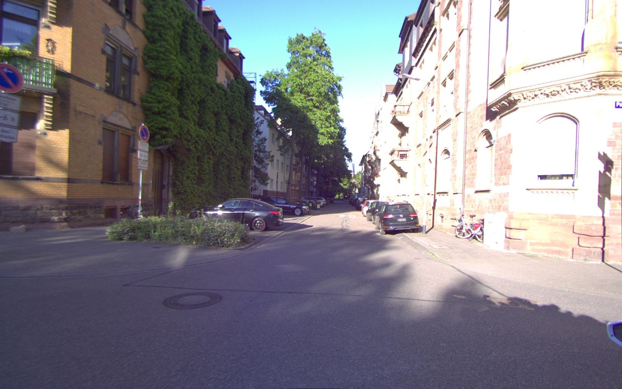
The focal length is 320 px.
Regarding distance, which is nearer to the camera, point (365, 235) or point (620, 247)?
point (620, 247)

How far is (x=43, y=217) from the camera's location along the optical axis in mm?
10662

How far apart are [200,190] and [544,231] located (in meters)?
18.3

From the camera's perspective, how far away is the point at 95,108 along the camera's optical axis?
12344 millimetres

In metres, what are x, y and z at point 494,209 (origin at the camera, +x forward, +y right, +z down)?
(10.28, 5.83, 0.39)

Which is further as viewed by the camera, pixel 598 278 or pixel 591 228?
pixel 591 228

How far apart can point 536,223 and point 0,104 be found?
13.8 meters

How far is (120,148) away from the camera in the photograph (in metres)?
14.1

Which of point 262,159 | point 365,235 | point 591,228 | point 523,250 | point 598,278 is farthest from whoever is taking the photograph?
point 262,159

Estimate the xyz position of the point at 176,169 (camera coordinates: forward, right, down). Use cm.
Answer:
(1791, -769, -147)

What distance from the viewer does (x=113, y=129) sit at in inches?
528

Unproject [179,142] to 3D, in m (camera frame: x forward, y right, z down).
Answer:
(17.26, -7.23, -2.80)

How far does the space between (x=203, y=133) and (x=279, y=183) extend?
95.8ft

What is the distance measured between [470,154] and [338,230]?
630 cm

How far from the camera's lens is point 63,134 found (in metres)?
11.0

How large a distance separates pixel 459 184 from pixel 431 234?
277 cm

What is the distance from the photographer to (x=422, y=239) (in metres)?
11.5

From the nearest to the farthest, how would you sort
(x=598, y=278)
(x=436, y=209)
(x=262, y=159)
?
(x=598, y=278) → (x=436, y=209) → (x=262, y=159)

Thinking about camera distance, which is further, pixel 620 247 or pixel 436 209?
pixel 436 209

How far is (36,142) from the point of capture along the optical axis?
34.6 ft

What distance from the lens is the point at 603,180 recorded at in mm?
8467

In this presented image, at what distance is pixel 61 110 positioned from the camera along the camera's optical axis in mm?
10898

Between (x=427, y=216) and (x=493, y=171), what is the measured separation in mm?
7383
